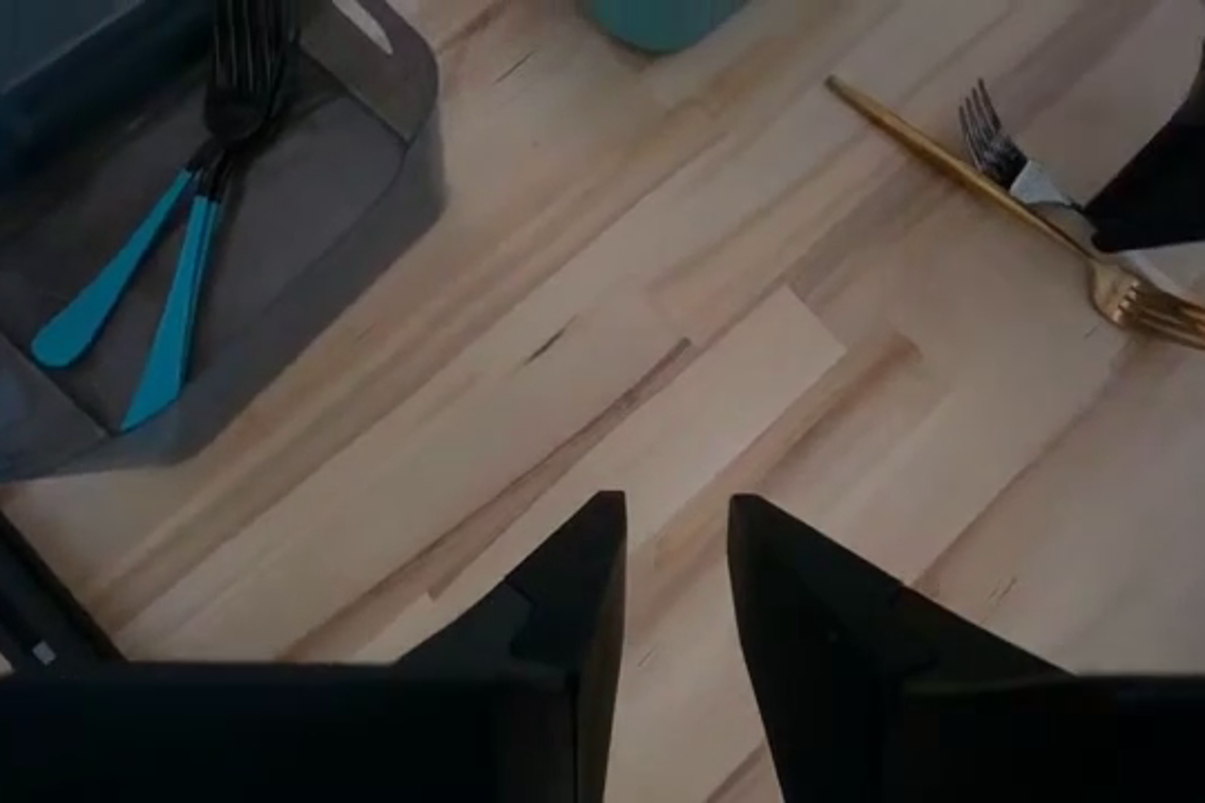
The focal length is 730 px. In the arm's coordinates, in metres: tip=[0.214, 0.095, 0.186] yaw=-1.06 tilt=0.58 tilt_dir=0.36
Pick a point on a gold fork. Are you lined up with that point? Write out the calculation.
Gold fork: pixel (1136, 304)
Spot straight below the gripper: (603, 561)
Error right in the image: about 0.249 m
Error up in the image: about 0.117 m
Image right, in the arm's axes = (cos(yaw), sin(yaw)) = (cos(-1.06), sin(-1.06)) = (0.489, -0.872)
Image up, in the arm's axes = (-sin(yaw), cos(yaw)) = (0.872, 0.489)
Move = error right * image right + error up * image up = 0.249 * (0.489, -0.872) + 0.117 * (0.872, 0.489) = (0.224, -0.160) m
Target = tip + move = (0.214, 0.095) + (0.224, -0.160) = (0.438, -0.065) m
Distance to move = sqrt(0.224^2 + (-0.160)^2) = 0.275 m
Lined up (within 0.02 m)? 0.275 >= 0.02, so no
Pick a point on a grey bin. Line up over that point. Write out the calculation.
Grey bin: pixel (338, 199)
Spot straight below the gripper: (603, 561)
Error right in the image: about -0.118 m
Error up in the image: about 0.154 m
Image right, in the arm's axes = (cos(yaw), sin(yaw)) = (cos(-1.06), sin(-1.06)) = (0.489, -0.872)
Image up, in the arm's axes = (-sin(yaw), cos(yaw)) = (0.872, 0.489)
Move = error right * image right + error up * image up = -0.118 * (0.489, -0.872) + 0.154 * (0.872, 0.489) = (0.077, 0.178) m
Target = tip + move = (0.214, 0.095) + (0.077, 0.178) = (0.291, 0.273) m
Distance to move = sqrt(0.077^2 + 0.178^2) = 0.194 m
Lined up already (within 0.02 m)? 0.194 >= 0.02, so no
